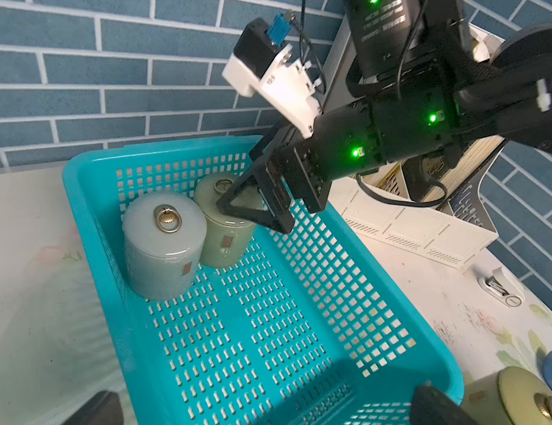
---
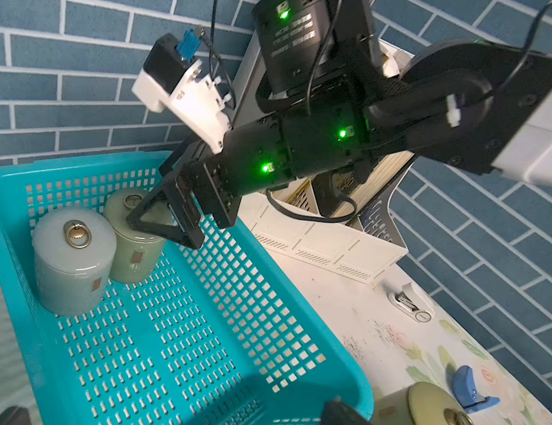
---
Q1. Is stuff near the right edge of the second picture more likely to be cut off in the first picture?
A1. yes

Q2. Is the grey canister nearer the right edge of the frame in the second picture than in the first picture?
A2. no

